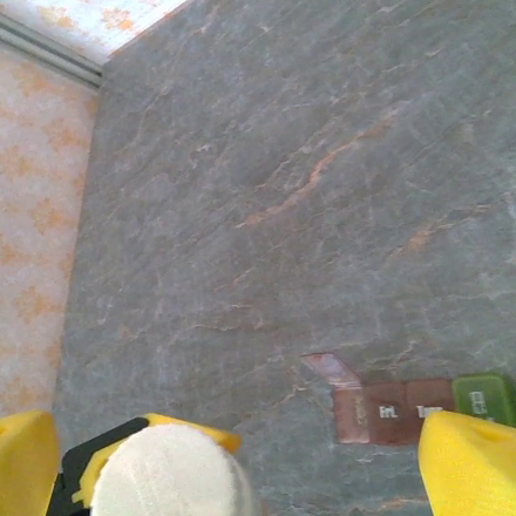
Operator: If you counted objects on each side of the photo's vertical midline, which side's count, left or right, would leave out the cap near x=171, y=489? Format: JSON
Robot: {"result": "right"}
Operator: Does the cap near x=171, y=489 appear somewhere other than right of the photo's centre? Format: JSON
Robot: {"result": "yes"}
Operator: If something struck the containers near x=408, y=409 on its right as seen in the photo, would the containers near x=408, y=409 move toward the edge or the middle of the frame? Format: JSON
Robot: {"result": "the middle"}
